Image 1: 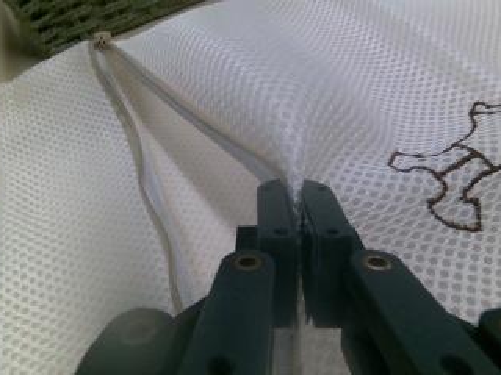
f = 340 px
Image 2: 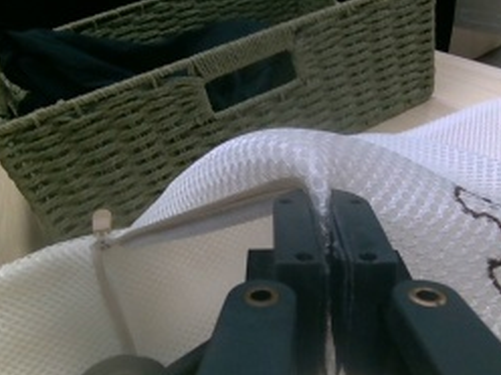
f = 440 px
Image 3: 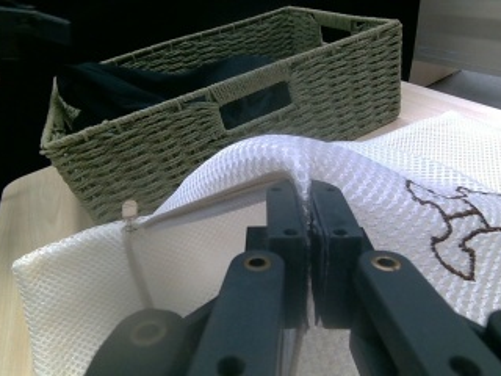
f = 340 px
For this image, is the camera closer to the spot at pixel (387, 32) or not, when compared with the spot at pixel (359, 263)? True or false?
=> False.
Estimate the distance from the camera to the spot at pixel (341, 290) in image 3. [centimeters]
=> 7.7 cm.
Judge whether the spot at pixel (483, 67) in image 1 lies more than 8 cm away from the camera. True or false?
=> True.
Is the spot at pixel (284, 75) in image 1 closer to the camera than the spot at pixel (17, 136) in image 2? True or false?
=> True.
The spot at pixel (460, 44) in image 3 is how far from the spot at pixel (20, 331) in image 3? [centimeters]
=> 161.3 cm.
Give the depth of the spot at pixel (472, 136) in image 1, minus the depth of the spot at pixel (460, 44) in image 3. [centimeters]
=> -117.3 cm.
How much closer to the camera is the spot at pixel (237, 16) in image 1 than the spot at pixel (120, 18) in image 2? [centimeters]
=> 31.1 cm.
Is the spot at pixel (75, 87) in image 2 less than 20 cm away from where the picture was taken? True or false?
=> False.
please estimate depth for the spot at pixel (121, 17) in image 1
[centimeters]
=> 26.6 cm.
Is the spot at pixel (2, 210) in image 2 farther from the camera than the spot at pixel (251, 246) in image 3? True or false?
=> True.
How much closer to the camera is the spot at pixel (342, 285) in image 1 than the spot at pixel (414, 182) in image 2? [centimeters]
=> 8.4 cm.
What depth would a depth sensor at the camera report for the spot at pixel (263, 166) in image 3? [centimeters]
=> 14.6 cm.
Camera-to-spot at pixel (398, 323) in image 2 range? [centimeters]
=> 6.6 cm.
